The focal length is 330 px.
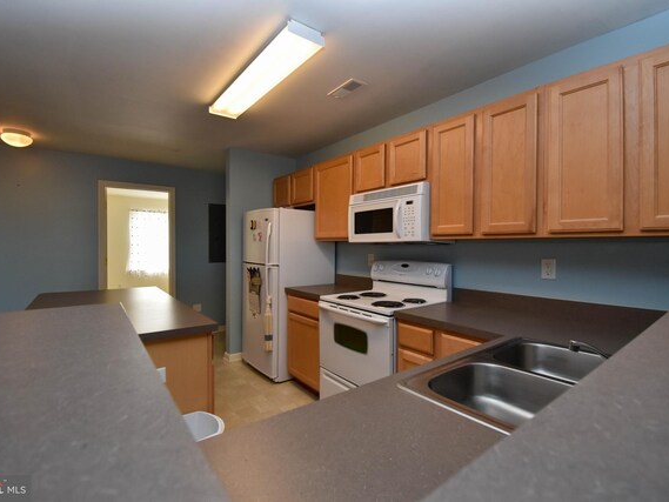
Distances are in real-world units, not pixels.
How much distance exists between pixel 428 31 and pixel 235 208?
2.53 m

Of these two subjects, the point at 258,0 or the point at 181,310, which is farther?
the point at 181,310

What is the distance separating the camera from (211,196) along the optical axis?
4853 mm

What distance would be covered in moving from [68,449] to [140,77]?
96.9 inches

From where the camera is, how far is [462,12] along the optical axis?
62.2 inches

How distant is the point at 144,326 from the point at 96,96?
1.94 metres

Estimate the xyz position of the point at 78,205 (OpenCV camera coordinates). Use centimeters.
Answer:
(-304, -54, 385)

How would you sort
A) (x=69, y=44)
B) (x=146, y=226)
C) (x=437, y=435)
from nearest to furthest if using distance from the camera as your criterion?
(x=437, y=435) < (x=69, y=44) < (x=146, y=226)

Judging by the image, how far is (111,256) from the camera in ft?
19.5

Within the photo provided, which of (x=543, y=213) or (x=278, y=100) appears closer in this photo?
(x=543, y=213)

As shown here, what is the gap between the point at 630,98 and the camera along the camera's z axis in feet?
4.70

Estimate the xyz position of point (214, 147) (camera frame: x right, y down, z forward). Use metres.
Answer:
(-1.33, -1.14, 3.63)

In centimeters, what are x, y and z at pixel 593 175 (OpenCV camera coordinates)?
(117, -34, 153)

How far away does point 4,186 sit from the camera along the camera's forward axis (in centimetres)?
346

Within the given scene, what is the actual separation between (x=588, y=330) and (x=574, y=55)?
1.48 metres

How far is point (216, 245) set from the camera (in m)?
4.89

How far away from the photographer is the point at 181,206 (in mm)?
4602

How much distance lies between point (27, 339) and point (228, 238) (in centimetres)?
298

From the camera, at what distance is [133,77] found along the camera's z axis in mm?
2120

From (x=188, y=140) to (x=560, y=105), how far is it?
317cm

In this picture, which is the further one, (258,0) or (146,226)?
(146,226)

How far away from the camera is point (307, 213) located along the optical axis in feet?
10.7

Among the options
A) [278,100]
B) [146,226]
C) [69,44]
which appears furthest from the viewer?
[146,226]
